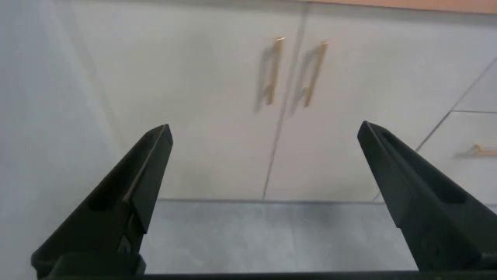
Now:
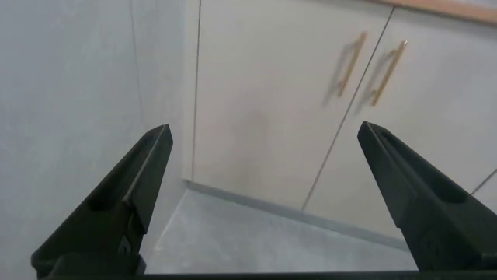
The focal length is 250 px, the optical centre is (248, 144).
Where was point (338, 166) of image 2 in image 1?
[286, 158]
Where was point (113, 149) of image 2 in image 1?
[23, 247]
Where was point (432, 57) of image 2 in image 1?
[359, 48]
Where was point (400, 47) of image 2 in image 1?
[323, 45]
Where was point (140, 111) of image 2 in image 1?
[45, 186]
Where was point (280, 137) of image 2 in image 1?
[221, 145]
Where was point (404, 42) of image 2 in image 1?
[326, 38]
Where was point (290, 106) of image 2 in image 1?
[222, 117]
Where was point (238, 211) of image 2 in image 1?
[201, 209]
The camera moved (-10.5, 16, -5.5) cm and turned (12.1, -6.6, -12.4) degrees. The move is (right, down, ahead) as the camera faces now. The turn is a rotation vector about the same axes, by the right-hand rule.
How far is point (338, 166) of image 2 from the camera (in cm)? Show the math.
In image 1: (286, 158)
Lens distortion: small
With the camera's turn undone = (286, 158) rotated by (-12.1, 6.6, 12.4) degrees = (308, 225)
Disparity in y = 225 − 166 = 59 px
Pixels from centre = 225 − 144 = 81 px
Depth = (focal length × move down − pixels from centre × move ahead) / disparity = (250 × 16 − 81 × (-5.5)) / 59 = (4000 − (-445.5)) / 59 = 4445.5 / 59 = 75.3 cm
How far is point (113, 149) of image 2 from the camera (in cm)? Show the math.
In image 1: (23, 247)
Lens distortion: too large to triangulate
Estimated depth ≈ 44.8 cm
